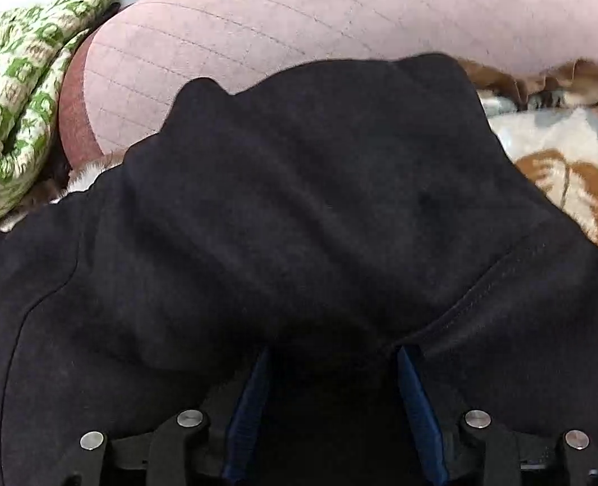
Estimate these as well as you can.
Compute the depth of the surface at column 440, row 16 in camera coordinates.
9.4 in

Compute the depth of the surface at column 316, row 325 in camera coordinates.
4.5 in

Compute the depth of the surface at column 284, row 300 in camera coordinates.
4.5 in

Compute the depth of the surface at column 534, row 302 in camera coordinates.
3.7 in

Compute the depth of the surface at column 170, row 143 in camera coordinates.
5.3 in

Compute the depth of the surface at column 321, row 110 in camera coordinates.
5.1 in

